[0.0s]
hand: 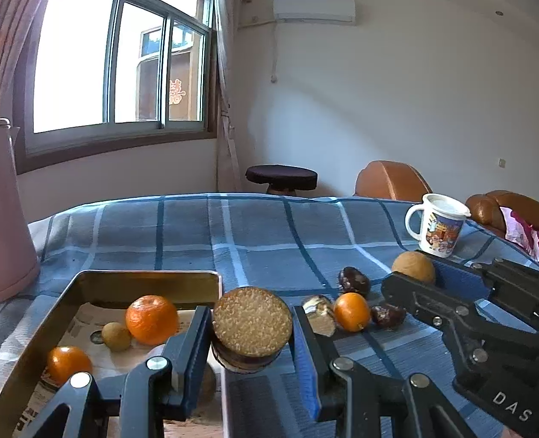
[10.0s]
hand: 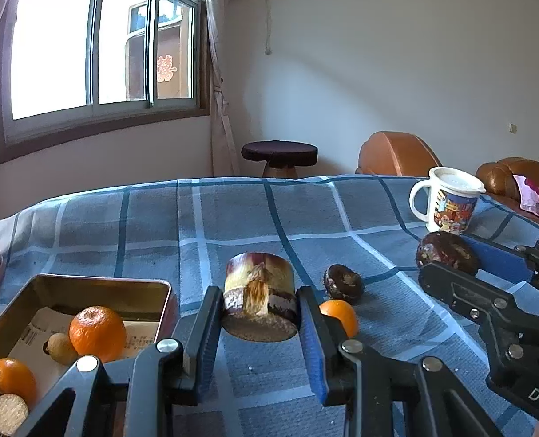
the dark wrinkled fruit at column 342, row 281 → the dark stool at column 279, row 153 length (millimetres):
1874
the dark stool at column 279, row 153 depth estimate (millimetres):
2035
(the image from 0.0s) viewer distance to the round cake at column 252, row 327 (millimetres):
100
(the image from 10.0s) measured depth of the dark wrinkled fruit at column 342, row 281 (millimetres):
243
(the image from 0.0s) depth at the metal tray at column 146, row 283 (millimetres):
229
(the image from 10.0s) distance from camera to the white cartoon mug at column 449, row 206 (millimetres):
348
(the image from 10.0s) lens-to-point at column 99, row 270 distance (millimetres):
270
